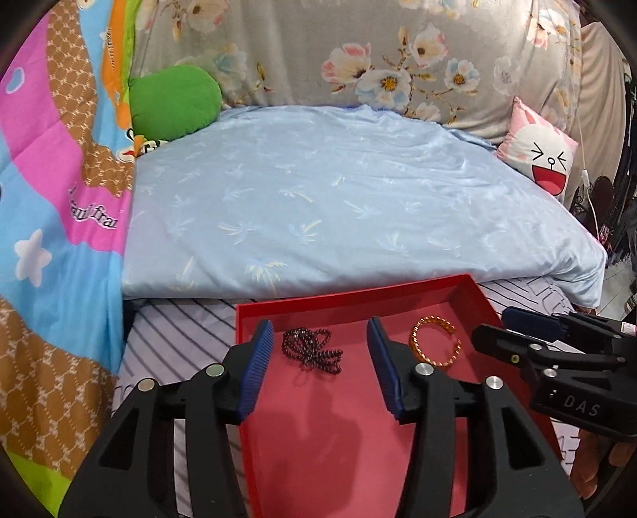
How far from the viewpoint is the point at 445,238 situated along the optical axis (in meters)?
0.299

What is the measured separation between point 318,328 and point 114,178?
16.66 inches

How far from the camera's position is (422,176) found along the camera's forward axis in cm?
44.4

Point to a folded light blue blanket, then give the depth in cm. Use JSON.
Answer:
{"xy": [339, 207], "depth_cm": 32.7}

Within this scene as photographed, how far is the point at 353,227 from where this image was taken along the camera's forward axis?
0.299 metres

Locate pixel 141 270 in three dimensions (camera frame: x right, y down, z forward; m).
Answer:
(-0.196, 0.013, 0.220)

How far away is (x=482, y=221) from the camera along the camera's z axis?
1.140 ft

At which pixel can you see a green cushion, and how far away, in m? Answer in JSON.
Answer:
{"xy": [175, 104], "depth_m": 0.532}

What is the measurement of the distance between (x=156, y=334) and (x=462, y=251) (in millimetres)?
378

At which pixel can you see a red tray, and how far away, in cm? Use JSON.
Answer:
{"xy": [358, 297], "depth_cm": 21.5}

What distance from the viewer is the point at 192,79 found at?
56.2cm

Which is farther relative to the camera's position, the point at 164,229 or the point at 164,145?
the point at 164,145

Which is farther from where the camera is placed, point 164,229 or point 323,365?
point 164,229

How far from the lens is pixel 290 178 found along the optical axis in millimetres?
381

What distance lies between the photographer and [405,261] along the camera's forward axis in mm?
261

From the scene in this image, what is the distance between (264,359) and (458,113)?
1152 mm

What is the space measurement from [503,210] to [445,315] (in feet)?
1.063

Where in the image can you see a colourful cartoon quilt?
(52, 191)

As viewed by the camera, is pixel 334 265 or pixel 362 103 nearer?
pixel 334 265

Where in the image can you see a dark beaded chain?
[313,351]

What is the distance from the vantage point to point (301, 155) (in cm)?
45.9

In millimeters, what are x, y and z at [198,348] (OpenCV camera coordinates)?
(-116, 86, 206)

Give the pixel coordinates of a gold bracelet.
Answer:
(436, 343)
